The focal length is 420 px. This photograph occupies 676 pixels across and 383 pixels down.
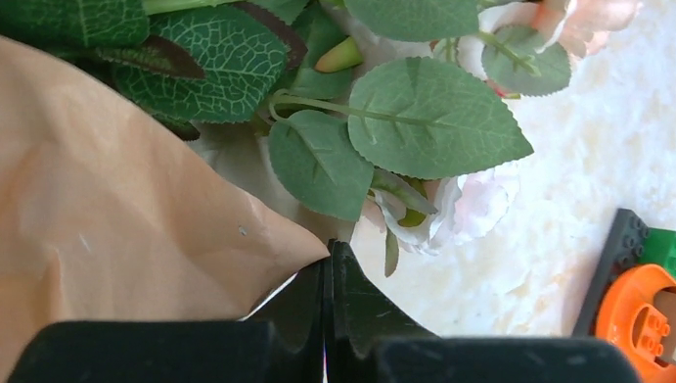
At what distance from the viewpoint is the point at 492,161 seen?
0.139m

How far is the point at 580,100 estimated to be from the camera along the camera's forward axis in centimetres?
29.4

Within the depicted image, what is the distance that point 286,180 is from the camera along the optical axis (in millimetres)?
144

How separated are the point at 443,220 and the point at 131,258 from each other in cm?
10.8

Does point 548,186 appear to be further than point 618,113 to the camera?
No

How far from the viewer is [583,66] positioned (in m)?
0.293

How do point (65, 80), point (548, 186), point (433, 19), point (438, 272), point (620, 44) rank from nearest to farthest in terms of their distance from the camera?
point (65, 80)
point (433, 19)
point (438, 272)
point (548, 186)
point (620, 44)

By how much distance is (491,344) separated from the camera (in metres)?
0.033

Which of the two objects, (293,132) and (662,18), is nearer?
(293,132)

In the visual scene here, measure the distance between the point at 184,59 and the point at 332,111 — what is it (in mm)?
50

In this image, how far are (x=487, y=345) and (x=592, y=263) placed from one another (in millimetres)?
339

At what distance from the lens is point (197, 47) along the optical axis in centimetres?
12.8

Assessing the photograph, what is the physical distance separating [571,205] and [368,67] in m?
0.219

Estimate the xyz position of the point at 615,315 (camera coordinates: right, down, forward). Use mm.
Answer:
(194, 87, 294)

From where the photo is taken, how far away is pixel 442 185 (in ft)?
0.520

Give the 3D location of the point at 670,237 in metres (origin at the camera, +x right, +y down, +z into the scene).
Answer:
(0.253, 0.035, 0.321)

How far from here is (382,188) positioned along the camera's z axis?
0.510 feet

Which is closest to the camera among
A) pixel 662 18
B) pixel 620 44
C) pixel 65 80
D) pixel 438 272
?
pixel 65 80

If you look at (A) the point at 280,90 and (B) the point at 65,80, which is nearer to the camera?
(B) the point at 65,80

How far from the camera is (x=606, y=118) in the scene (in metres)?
0.312

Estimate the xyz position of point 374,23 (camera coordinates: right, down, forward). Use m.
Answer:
(0.012, -0.055, 0.139)

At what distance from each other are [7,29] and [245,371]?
13.2 centimetres

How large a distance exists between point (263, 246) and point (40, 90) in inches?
2.79
